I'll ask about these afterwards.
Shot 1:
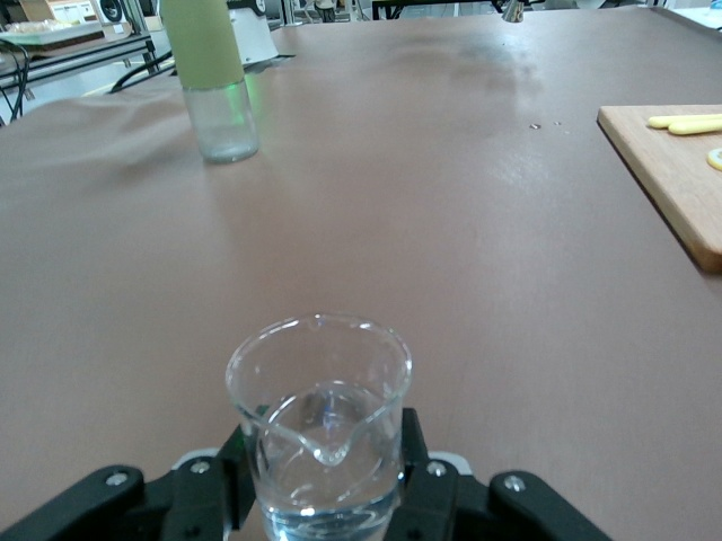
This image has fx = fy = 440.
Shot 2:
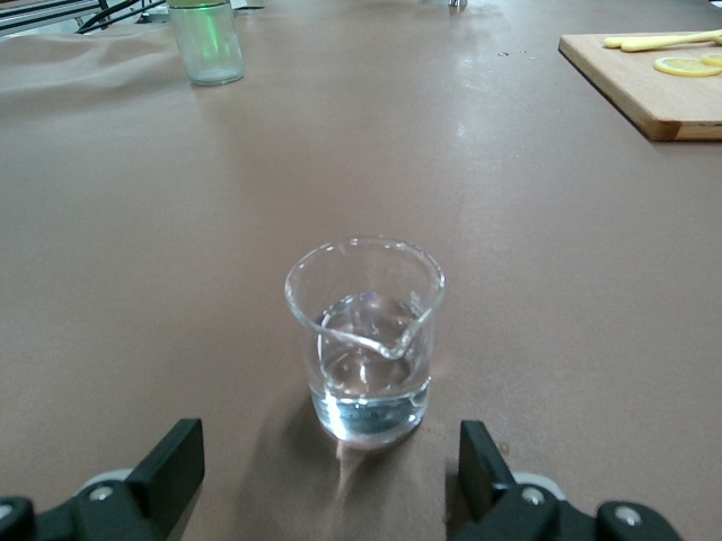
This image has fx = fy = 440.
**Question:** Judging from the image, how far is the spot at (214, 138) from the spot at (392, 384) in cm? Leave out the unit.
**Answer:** 31.6

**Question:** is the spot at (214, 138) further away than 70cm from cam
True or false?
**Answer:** False.

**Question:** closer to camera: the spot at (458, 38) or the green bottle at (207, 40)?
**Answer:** green bottle at (207, 40)

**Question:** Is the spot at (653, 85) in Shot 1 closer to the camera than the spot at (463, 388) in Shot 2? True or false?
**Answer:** False.

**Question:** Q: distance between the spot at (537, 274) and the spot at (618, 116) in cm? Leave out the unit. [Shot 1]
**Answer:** 32.1

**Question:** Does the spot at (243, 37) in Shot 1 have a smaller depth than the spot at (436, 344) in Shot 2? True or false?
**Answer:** False.

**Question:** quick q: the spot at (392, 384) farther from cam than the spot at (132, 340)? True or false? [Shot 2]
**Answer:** False.

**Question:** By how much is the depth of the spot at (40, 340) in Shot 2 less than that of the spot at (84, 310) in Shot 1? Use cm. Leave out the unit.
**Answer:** 10.6

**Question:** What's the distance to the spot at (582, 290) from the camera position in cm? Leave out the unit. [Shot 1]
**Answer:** 28.7

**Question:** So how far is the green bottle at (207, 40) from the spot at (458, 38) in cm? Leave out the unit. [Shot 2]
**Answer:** 37.5

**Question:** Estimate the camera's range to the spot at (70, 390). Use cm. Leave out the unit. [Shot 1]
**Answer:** 24.9

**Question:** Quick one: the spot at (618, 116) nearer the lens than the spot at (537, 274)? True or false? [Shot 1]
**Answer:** False.

